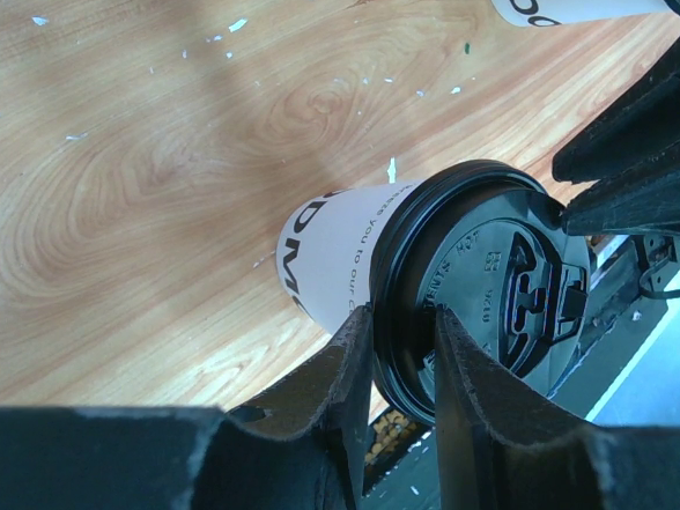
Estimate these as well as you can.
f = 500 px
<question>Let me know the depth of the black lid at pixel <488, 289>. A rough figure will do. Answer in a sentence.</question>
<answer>As far as I can tell, the black lid at pixel <488, 289> is 6 inches from the camera.</answer>
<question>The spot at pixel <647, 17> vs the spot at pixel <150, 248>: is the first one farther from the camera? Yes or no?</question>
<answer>Yes.</answer>
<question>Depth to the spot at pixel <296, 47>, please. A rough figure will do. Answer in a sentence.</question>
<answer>The distance between the lens and the spot at pixel <296, 47> is 9 inches.</answer>
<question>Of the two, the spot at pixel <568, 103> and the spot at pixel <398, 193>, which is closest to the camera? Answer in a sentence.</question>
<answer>Looking at the spot at pixel <568, 103> and the spot at pixel <398, 193>, the camera sits closer to the spot at pixel <398, 193>.</answer>
